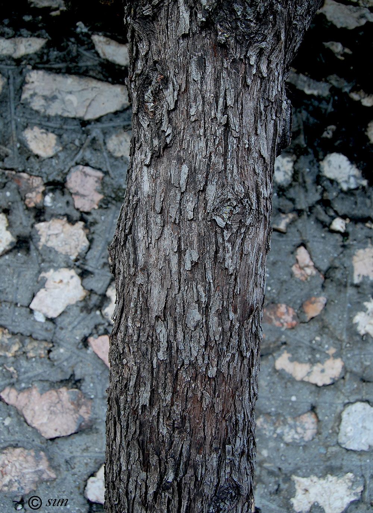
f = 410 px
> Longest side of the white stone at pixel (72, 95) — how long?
~23.9 cm.
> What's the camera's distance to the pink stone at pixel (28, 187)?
~92.4 cm.
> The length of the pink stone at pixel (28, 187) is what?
~9.5 cm.
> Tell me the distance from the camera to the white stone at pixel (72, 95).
~92.0 cm.
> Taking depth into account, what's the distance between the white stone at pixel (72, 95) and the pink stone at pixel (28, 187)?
~22.8 cm.
